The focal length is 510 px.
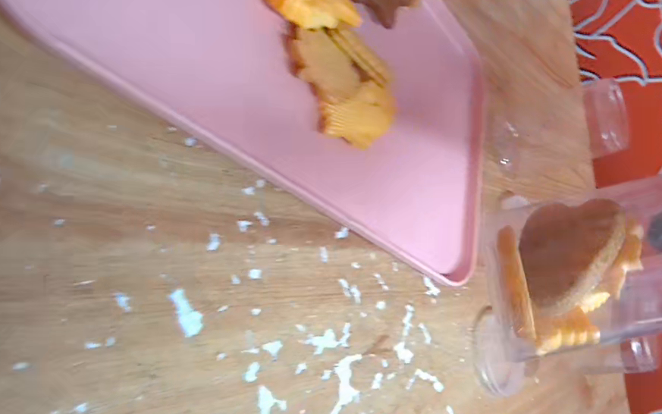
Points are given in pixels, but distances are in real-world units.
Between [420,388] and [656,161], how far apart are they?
61.9 cm

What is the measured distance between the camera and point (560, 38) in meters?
0.707

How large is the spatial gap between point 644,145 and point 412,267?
1.964 ft

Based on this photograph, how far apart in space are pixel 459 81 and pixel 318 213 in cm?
21.5

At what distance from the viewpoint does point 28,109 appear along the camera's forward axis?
0.745ft

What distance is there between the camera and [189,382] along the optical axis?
0.781 ft

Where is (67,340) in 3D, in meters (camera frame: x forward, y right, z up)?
(0.215, -0.088, -0.046)

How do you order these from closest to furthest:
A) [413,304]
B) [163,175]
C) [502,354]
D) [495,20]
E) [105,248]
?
[105,248]
[163,175]
[413,304]
[502,354]
[495,20]

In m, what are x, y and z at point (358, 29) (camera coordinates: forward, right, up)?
(0.366, 0.022, 0.111)

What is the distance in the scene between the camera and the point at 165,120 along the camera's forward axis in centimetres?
26.0

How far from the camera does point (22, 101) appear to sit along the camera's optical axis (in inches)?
8.92

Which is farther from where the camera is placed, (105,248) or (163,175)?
(163,175)

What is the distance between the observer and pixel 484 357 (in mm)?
396

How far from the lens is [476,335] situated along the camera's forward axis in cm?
39.4

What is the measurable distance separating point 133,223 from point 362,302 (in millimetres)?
130

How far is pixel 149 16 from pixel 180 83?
1.09 inches

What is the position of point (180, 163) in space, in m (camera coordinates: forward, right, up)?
(0.260, -0.061, 0.017)

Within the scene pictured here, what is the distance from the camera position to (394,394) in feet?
1.039

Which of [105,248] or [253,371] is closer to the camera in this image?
[105,248]

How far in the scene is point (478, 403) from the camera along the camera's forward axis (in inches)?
14.83

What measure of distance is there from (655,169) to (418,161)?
0.551m

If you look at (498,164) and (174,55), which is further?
(498,164)

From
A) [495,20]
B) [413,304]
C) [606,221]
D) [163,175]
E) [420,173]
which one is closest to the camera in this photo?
[606,221]
